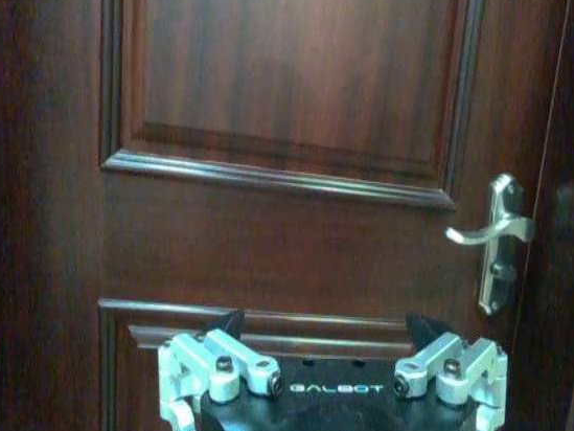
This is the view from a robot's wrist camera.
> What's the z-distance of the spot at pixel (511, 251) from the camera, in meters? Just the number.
0.439
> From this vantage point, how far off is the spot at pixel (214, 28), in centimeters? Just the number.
39.7
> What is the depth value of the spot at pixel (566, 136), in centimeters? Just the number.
40.2
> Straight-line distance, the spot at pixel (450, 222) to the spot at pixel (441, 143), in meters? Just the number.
0.080
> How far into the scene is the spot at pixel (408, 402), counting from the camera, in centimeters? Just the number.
12.2
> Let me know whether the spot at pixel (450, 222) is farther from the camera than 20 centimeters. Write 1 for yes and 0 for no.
1
